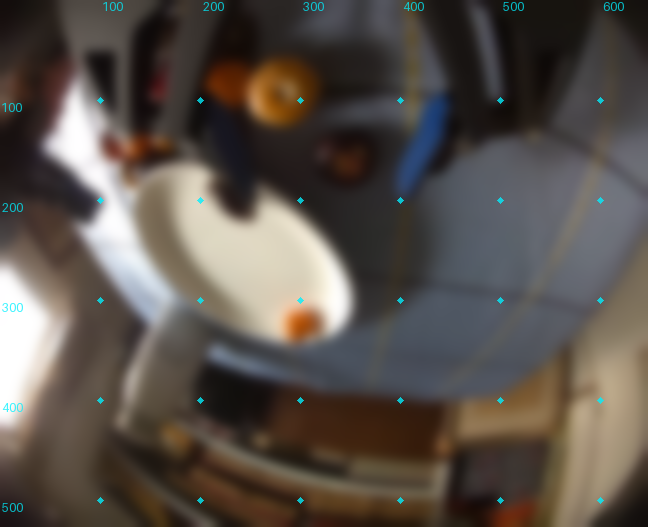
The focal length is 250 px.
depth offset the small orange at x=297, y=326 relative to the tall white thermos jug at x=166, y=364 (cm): -7.3
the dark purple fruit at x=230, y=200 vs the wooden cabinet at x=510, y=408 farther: wooden cabinet
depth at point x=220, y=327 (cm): 43.6
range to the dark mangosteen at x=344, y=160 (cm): 14.4
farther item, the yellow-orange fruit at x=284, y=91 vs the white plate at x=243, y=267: white plate
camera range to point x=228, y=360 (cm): 57.3
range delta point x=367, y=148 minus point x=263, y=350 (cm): -31.9
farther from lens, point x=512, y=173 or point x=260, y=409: point x=260, y=409
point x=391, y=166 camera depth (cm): 16.0
